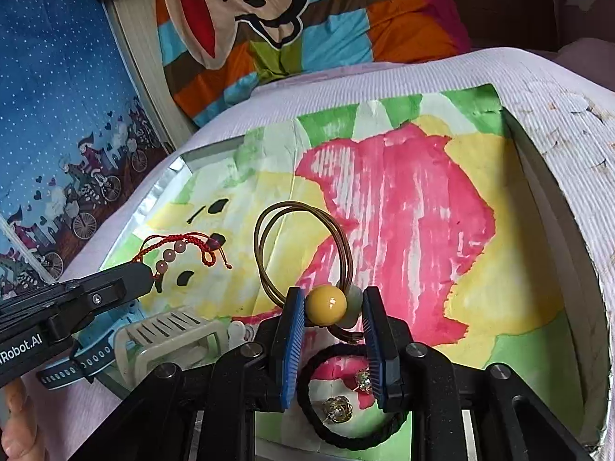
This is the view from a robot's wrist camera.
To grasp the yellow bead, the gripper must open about 1.8cm.
